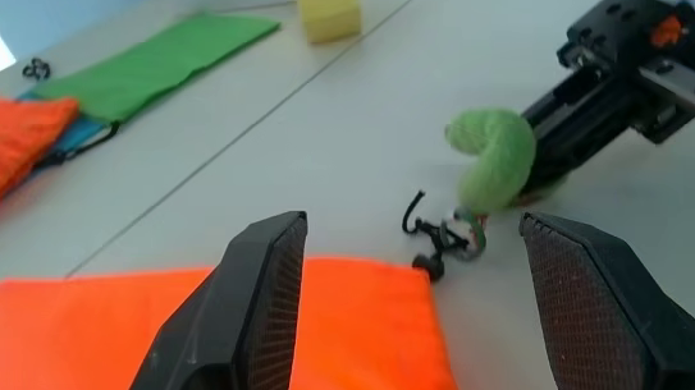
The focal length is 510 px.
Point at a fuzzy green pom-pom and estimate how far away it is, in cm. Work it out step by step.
Location: (498, 134)
Opposite edges: (484, 109), (505, 207)
Apparent size = sqrt((505 - 484)^2 + (207 - 109)^2) = 100 px
Actual size: about 4.1 cm
Depth = focal length * actual size / apparent size = 510 * 4.1 / 100 = 20.9 cm
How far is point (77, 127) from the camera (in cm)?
39.9
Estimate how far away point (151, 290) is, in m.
0.208
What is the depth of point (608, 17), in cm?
20.4
